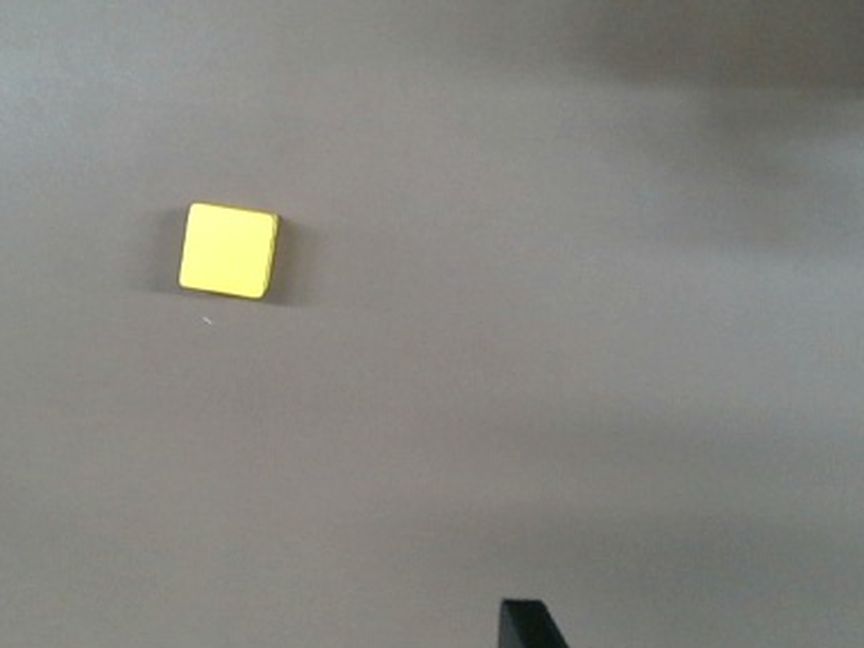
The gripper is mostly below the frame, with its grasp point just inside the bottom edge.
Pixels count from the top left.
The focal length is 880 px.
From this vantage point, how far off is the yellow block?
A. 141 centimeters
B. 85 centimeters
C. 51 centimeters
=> C
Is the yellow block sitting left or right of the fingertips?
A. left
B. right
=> A
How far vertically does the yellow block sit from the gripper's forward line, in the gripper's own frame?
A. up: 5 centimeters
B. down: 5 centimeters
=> A
